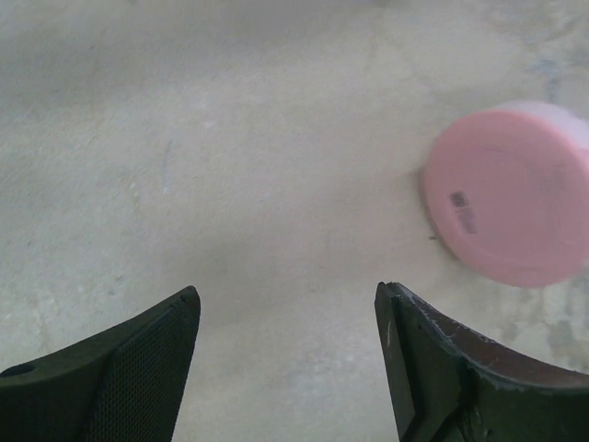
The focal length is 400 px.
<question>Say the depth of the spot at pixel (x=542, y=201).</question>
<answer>The spot at pixel (x=542, y=201) sits about 0.185 metres away.</answer>
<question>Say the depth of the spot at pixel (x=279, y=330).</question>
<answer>The spot at pixel (x=279, y=330) sits about 0.232 metres away.</answer>
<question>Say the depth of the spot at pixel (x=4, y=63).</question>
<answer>The spot at pixel (x=4, y=63) sits about 0.214 metres away.</answer>
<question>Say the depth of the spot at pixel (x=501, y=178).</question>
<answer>The spot at pixel (x=501, y=178) sits about 0.199 metres away.</answer>
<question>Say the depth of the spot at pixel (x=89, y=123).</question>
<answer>The spot at pixel (x=89, y=123) sits about 0.220 metres away.</answer>
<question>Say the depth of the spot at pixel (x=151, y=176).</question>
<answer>The spot at pixel (x=151, y=176) sits about 0.225 metres away.</answer>
